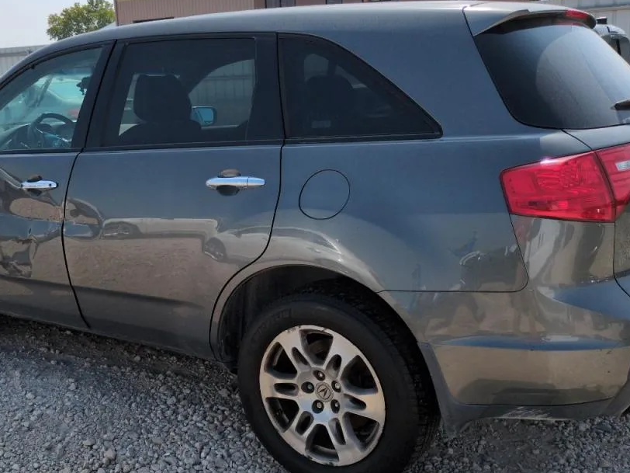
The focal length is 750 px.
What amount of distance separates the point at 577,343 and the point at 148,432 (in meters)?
1.91

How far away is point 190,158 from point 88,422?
1375 millimetres

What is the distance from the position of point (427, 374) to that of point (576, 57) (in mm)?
1272

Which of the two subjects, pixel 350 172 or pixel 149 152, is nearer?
pixel 350 172

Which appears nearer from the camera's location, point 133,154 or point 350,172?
point 350,172

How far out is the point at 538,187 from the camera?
94.6 inches

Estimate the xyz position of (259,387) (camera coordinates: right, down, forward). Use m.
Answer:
(-0.22, 0.60, 2.97)

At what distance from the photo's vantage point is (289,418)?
3.02m

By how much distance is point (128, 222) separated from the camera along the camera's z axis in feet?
10.5

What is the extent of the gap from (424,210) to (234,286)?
0.86 m

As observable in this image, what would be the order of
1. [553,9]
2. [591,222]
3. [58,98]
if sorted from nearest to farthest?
[591,222]
[553,9]
[58,98]

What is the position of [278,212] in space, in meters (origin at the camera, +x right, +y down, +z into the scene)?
(-0.14, -0.09, 2.79)

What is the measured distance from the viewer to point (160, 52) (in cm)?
333

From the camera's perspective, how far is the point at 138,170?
3184mm

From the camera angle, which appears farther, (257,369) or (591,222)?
(257,369)

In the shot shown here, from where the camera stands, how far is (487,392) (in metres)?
2.57

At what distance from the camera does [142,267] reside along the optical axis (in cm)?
320

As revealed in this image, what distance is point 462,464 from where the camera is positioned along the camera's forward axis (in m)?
3.15

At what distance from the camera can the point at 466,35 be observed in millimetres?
2650

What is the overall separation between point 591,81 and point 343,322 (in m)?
1.24

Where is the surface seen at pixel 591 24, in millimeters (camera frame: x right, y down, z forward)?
(1159, -894, 3256)

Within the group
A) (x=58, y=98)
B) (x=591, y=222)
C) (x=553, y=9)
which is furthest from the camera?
(x=58, y=98)

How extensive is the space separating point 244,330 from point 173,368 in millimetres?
1003
